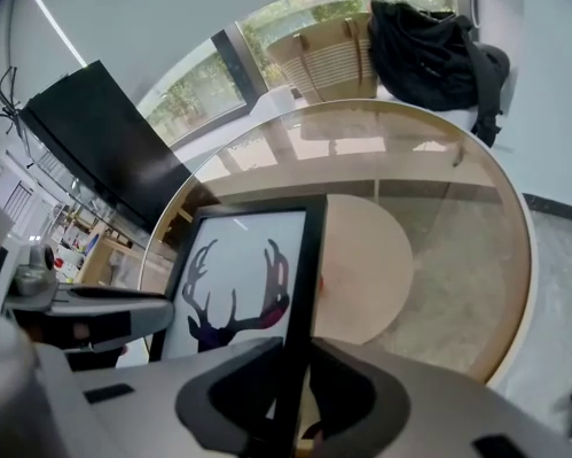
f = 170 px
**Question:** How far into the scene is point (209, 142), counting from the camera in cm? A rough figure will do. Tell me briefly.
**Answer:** 80 centimeters.

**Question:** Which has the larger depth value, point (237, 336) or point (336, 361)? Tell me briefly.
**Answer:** Farther: point (237, 336)

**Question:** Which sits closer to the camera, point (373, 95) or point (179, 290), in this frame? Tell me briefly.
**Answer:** It looks like point (179, 290) is nearer.

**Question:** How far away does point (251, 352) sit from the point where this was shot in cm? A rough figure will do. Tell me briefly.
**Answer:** Maybe 7 centimeters.

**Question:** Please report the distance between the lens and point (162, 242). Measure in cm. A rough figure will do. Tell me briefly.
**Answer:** Close to 33 centimeters.

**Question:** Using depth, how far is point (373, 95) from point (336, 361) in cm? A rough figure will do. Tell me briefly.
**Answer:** That's roughly 68 centimeters.

